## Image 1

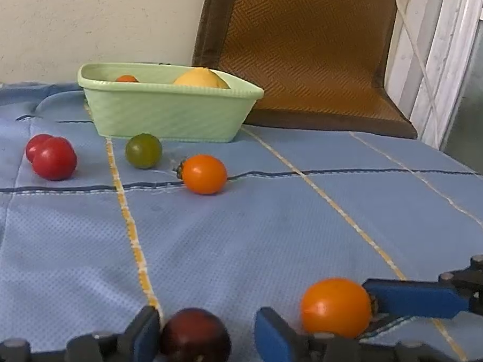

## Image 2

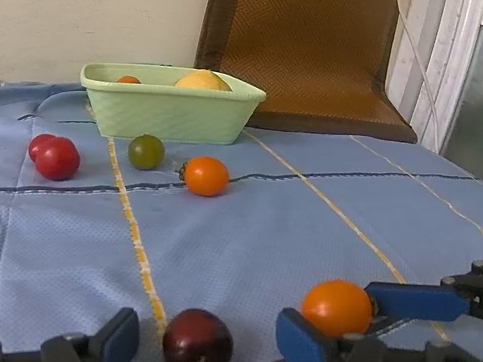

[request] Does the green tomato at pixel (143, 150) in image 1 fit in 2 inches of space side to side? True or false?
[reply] True.
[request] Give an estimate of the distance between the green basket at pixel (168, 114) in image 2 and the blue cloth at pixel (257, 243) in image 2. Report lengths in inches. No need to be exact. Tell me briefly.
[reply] Just about 6 inches.
